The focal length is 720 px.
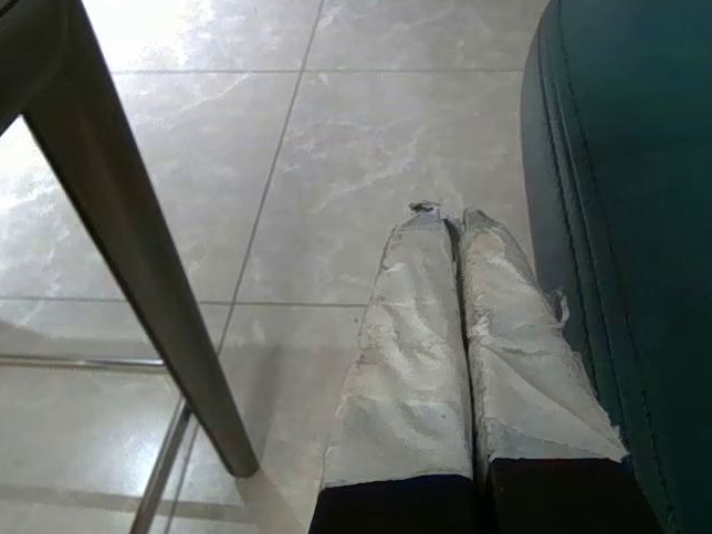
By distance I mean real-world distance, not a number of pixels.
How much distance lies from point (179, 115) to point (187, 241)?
1.140 feet

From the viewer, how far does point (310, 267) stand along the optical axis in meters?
1.025

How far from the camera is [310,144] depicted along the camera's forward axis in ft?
4.048

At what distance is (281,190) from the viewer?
1.152m

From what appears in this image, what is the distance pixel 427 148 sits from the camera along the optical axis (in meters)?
1.197

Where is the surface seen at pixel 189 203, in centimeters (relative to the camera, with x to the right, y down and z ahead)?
(-26.2, -9.9, 114.6)

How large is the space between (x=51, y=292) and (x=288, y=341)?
0.359 m

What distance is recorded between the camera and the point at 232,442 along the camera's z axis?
73.5 cm

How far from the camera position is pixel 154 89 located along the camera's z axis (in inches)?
55.16

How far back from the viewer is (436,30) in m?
1.480

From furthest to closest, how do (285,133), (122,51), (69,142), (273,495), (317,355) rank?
(122,51)
(285,133)
(317,355)
(273,495)
(69,142)

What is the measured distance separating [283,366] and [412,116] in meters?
0.568

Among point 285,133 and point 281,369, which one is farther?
point 285,133

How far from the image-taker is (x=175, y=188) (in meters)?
1.176

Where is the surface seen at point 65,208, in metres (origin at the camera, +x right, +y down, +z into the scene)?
(-0.463, -0.093, 1.161)

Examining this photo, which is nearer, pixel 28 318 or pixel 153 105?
pixel 28 318

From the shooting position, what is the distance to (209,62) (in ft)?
4.772

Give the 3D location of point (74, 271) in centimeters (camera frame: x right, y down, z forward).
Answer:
(-40.8, 0.7, 105.5)

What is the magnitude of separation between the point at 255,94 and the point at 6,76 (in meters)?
1.043

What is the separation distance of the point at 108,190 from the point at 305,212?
646mm

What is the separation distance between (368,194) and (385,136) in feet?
0.512

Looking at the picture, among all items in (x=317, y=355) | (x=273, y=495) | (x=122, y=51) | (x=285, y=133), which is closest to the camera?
(x=273, y=495)

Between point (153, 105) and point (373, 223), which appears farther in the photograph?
point (153, 105)
